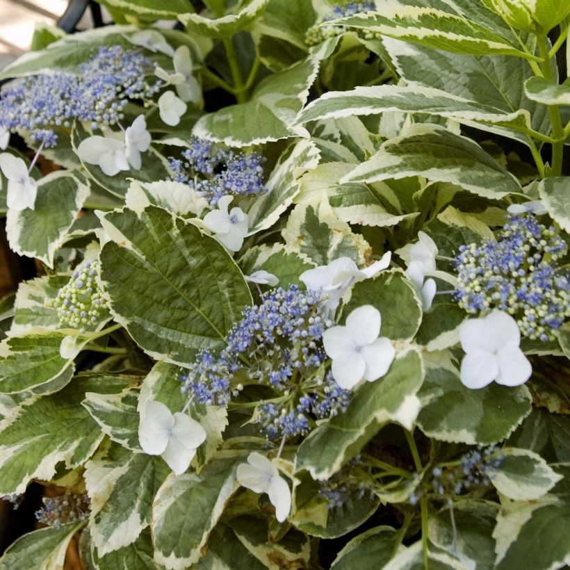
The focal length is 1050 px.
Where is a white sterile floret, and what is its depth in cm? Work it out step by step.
Pixel: (340, 277)
Edges: (307, 288), (389, 261)
Apparent size = √((389 - 307)² + (288 - 261)²) = 86 px
Actual size ≈ 4.1 cm
Distance from the camera = focal length × actual size / apparent size = 1050 × 4.1 / 86 = 50.1 cm
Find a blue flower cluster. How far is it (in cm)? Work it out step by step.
Pixel: (274, 363)
Edges: (184, 384), (324, 353)
Apparent size = √((324 - 184)² + (384 - 353)²) = 143 px
Actual size ≈ 6.7 cm
Distance from the camera = focal length × actual size / apparent size = 1050 × 6.7 / 143 = 49.2 cm
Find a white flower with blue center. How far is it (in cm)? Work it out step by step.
Pixel: (359, 348)
Edges: (351, 388), (366, 305)
Apparent size = √((366 - 351)² + (388 - 305)²) = 84 px
Actual size ≈ 3.8 cm
Distance from the camera = focal length × actual size / apparent size = 1050 × 3.8 / 84 = 47.5 cm
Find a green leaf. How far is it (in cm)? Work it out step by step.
Pixel: (435, 31)
Edges: (336, 20), (538, 58)
Apparent size = √((538 - 336)² + (58 - 20)²) = 206 px
Actual size ≈ 9.8 cm
Distance from the camera = focal length × actual size / apparent size = 1050 × 9.8 / 206 = 50.0 cm
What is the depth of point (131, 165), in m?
0.628
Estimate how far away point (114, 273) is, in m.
0.508
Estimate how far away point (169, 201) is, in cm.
56.1
